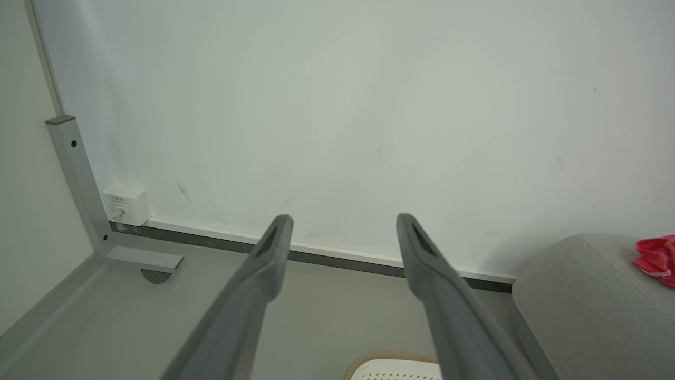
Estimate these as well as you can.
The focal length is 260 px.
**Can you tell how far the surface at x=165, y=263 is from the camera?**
about 22.8 inches

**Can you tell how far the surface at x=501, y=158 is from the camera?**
about 23.1 inches

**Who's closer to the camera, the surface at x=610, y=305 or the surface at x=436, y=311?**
the surface at x=436, y=311

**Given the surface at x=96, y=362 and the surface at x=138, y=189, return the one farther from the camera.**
the surface at x=138, y=189

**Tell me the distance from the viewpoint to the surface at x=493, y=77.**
about 19.8 inches

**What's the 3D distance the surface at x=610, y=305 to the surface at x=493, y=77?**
about 18.5 inches

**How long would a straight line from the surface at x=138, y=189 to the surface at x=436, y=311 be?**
about 31.1 inches

